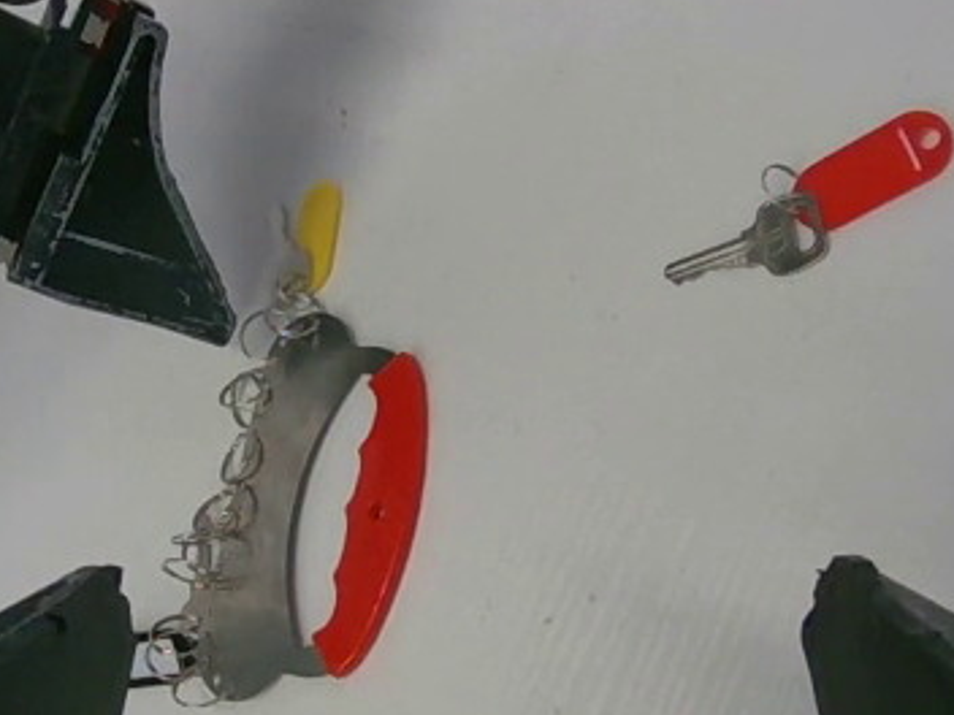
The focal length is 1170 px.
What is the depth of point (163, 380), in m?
0.516
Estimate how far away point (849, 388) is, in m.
0.336
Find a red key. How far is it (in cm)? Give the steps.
Pixel: (903, 153)
Endpoints: (816, 202), (949, 129)
Size in pixels = √((949 − 816)² + (202 − 129)²) = 152 px
Actual size ≈ 4.2 cm
Depth = focal length × actual size ÷ size in pixels = 1170 × 4.2 ÷ 152 = 32.3 cm
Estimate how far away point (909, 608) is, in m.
0.123
